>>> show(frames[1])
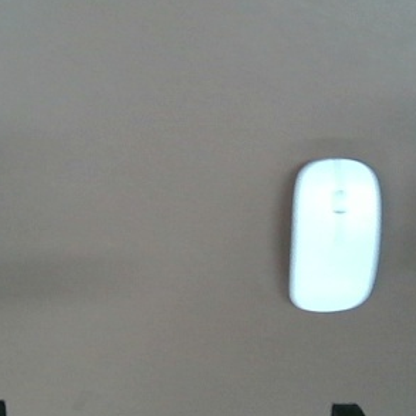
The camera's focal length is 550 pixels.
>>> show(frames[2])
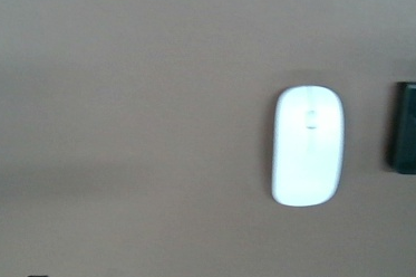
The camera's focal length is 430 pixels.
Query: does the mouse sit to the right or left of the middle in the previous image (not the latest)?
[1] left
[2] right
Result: 2
